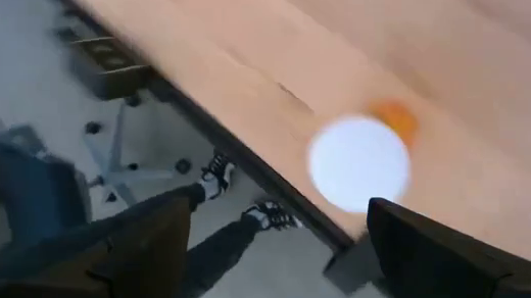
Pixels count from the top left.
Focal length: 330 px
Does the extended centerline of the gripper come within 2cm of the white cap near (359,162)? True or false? False.
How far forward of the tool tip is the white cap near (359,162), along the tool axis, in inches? 1.5in.
